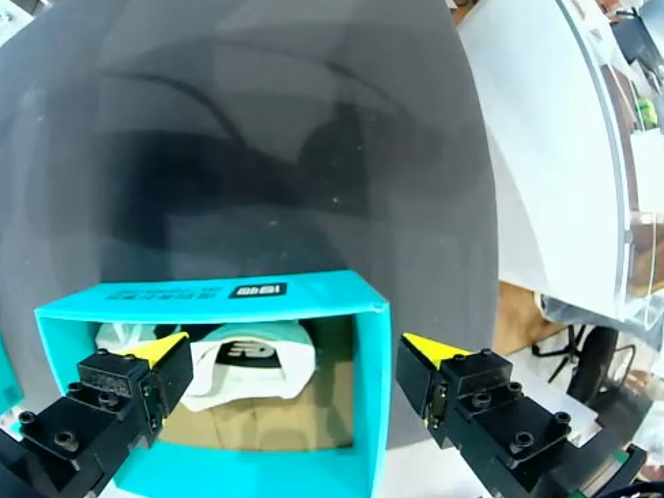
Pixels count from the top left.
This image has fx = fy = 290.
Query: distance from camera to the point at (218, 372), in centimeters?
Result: 29.5 cm
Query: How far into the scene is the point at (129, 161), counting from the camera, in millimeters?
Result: 309 mm
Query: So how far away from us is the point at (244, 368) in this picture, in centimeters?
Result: 30.5 cm
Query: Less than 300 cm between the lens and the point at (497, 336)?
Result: Yes
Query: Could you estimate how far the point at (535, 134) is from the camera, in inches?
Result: 27.4 in
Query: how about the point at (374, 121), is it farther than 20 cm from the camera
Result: Yes
